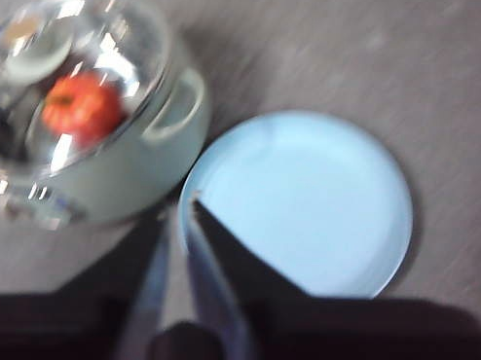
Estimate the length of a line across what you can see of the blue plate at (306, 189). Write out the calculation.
Real size ≈ 19.6 cm
Edges: (201, 155), (408, 240)
Apparent size = √((408 − 201)² + (240 − 155)²) = 224 px
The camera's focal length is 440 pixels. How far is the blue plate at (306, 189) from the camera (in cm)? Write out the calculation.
Distance from the camera = focal length × real size ÷ apparent size = 440 × 19.6 ÷ 224 = 38.5 cm
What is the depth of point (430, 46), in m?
0.452
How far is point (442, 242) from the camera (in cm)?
35.8
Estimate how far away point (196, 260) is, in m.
0.101
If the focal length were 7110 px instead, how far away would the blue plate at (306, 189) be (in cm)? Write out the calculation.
Distance from the camera = focal length × real size ÷ apparent size = 7110 × 19.6 ÷ 224 = 622.1 cm
